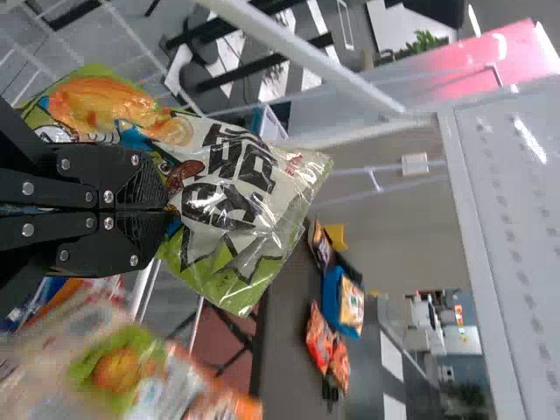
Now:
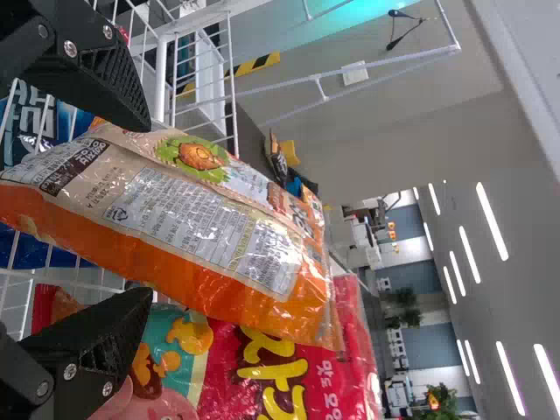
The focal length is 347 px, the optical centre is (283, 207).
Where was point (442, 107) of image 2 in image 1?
hidden
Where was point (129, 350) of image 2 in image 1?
on the gripper
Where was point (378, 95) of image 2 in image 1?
[436, 191]
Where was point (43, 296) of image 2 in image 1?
out of view
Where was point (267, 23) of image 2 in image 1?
[333, 108]
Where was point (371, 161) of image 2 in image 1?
[425, 255]
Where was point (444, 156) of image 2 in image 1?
hidden
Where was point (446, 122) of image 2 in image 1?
hidden
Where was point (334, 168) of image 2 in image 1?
[384, 257]
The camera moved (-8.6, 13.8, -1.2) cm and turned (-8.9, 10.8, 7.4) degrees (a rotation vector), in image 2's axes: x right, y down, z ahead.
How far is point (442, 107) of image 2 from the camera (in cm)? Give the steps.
In image 1: hidden, so can't triangulate
Depth by eye ≈ 147.5 cm
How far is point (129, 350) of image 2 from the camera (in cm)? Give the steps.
In image 1: it moves with the camera, so can't triangulate
Depth by eye ≈ 14.0 cm
